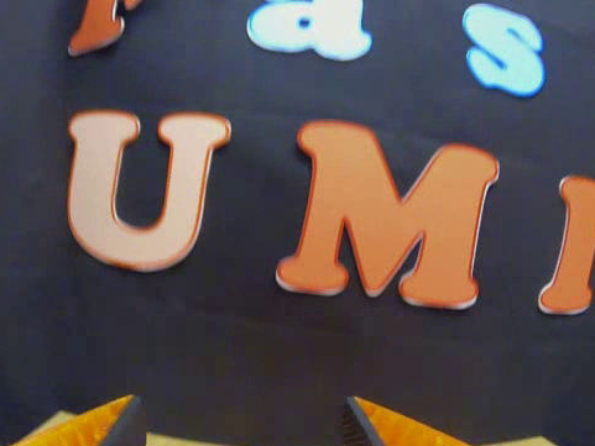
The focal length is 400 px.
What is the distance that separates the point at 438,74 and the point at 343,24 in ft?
0.72

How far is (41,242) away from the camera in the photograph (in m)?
0.63

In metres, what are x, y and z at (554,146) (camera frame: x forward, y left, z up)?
(0.704, -0.558, 0.188)

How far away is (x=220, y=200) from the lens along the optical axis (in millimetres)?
653

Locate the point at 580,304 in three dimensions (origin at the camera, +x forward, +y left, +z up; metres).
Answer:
(0.690, -0.634, -0.191)

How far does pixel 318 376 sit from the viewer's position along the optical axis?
665mm

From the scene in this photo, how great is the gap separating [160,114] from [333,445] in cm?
80.0

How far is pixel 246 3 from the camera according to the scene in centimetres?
69.6

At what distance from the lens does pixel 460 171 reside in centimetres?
68.3

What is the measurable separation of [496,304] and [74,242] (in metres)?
0.81

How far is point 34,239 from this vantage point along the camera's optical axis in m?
0.62

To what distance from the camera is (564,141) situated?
70.5 centimetres

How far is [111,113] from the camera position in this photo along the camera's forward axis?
0.65m

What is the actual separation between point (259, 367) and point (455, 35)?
861 millimetres

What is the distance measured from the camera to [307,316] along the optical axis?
66.0 cm

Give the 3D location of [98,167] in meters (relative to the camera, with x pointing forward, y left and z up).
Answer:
(0.640, 0.354, 0.118)

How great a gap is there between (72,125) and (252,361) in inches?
23.83

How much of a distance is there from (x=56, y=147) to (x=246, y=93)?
380 millimetres
